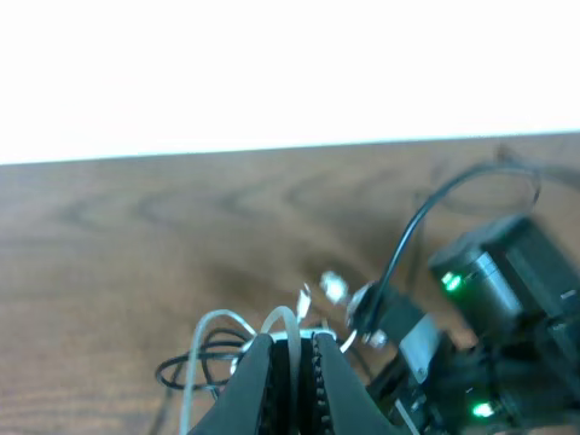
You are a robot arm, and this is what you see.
Of pixel (180, 308) and pixel (434, 121), the camera is closer to pixel (180, 308).
Of pixel (169, 141) and pixel (117, 340), the camera is closer to pixel (117, 340).
Of pixel (346, 34) and pixel (531, 140), the camera is closer to pixel (346, 34).
Measured in 3D, the distance from pixel (531, 140) to pixel (180, 308) is 25.3in.
Pixel (215, 255) is at a depth of 18.9in.
